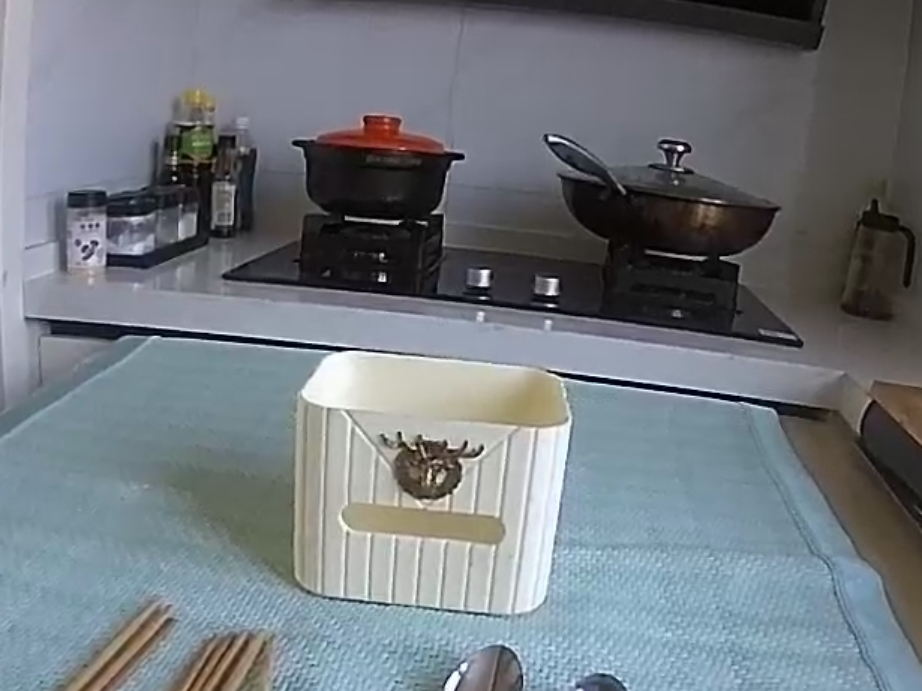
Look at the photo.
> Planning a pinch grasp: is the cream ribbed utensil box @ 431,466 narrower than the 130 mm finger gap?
No.
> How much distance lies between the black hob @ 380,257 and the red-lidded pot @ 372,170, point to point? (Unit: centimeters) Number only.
12.6
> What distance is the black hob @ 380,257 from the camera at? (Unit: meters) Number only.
1.293
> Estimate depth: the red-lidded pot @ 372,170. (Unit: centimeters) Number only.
124.9
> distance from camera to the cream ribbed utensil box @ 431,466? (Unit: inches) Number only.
21.2
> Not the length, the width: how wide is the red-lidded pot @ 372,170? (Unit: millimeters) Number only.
211
